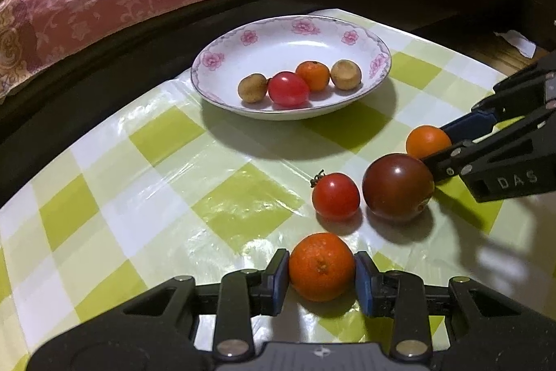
Q1. If this photo were turned upside down, which would then appear lower in it: the small red tomato at (336,195) or the tangerine at (320,265)?
A1. the small red tomato

Q2. From the viewpoint of someone looking out from the camera, is the dark tomato at (397,184) on their left or right?
A2. right

Q3. Taking x to grow rightward, would the offset dx = x_centre - x_object for the dark tomato at (397,184) be negative or positive?
A3. negative

